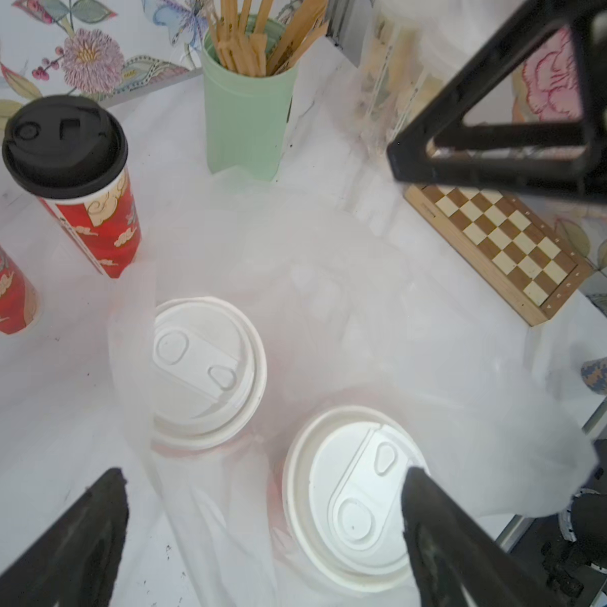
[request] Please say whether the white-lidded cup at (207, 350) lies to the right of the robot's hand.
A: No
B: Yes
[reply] A
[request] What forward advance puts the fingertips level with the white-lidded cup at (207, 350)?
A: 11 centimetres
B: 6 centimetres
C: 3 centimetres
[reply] A
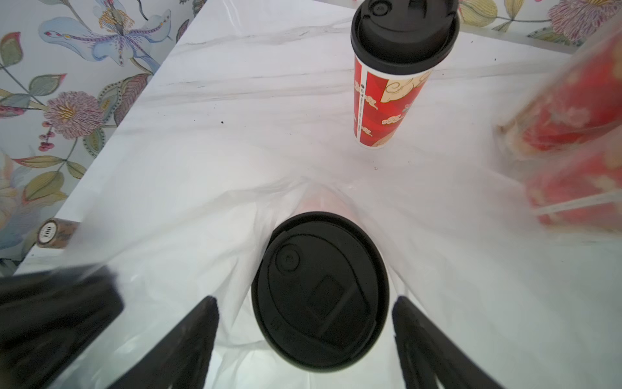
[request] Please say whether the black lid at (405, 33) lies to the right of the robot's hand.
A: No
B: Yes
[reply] B
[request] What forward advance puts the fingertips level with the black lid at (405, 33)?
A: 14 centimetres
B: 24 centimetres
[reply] A
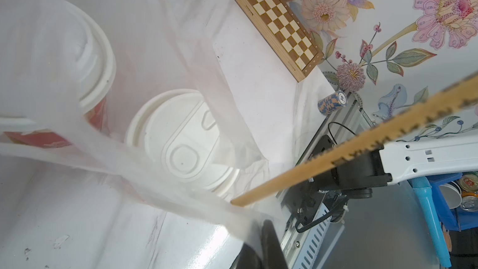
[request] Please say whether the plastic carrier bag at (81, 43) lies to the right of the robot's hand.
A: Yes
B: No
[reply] B
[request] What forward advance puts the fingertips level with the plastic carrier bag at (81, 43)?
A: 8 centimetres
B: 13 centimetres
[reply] A
